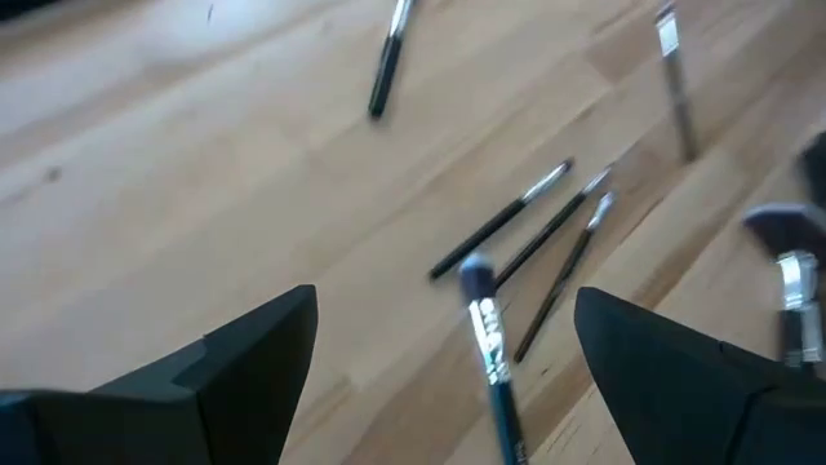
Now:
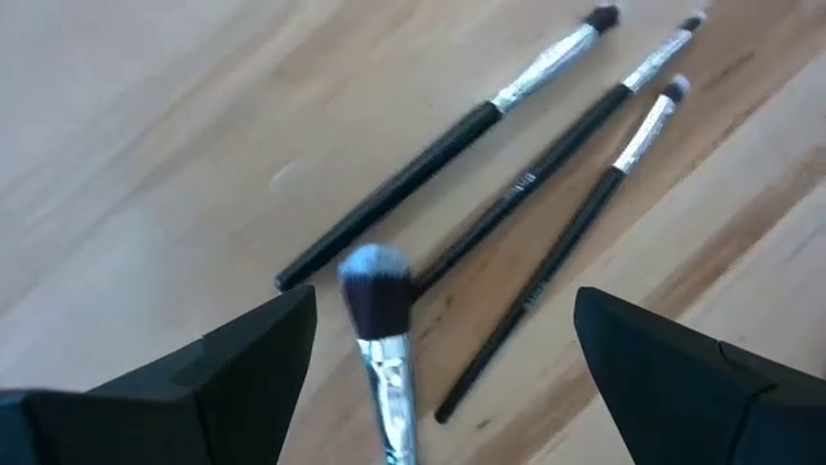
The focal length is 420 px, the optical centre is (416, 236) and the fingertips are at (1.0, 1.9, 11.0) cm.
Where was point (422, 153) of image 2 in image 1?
[492, 219]
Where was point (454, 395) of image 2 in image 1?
[523, 347]
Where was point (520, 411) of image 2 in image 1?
[566, 365]
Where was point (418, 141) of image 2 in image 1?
[489, 215]
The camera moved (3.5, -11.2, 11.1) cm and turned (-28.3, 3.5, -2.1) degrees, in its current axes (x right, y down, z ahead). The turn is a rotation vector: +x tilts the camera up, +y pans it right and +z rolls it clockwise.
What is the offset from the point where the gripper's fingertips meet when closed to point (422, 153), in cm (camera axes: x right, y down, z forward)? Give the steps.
In image 1: (492, 219)
Lens distortion: small
Without the rotation = (492, 219) rotated by (28.3, -3.5, 2.1) degrees = (480, -8)
Parallax in y = -8 - 153 = -161 px
Pixels from centre = -8 - 236 = -244 px
Depth = (focal length * move down - pixels from centre * move ahead) / parallax = (420 * (-11.2) - (-244) * 11.1) / (-161) = (-4704 - (-2708.4)) / (-161) = -1995.6 / (-161) = 12.4 cm
Right of the camera = (x - centre x) * depth / focal length = (422 - 416) * 12.4 / 420 = 0.2 cm
Down from the camera = (y - centre y) * depth / focal length = (153 - 236) * 12.4 / 420 = -2.5 cm
Offset = (right, down, depth) - fingertips = (0.2, -2.5, 12.4) - (1.0, 1.9, 11.0) = (-0.8, -4.4, 1.4) cm
Between the fingers? no
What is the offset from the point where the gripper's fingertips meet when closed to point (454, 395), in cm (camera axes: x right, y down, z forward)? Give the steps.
In image 1: (523, 347)
Lens distortion: small
Without the rotation = (523, 347) rotated by (28.3, -3.5, 2.1) degrees = (495, 138)
Parallax in y = 138 - 395 = -257 px
Pixels from centre = 138 - 236 = -98 px
Depth = (focal length * move down - pixels from centre * move ahead) / parallax = (420 * (-11.2) - (-98) * 11.1) / (-257) = (-4704 - (-1087.8)) / (-257) = -3616.2 / (-257) = 14.1 cm
Right of the camera = (x - centre x) * depth / focal length = (454 - 416) * 14.1 / 420 = 1.3 cm
Down from the camera = (y - centre y) * depth / focal length = (395 - 236) * 14.1 / 420 = 5.3 cm
Offset = (right, down, depth) - fingertips = (1.3, 5.3, 14.1) - (1.0, 1.9, 11.0) = (0.3, 3.4, 3.1) cm
Between the fingers? no
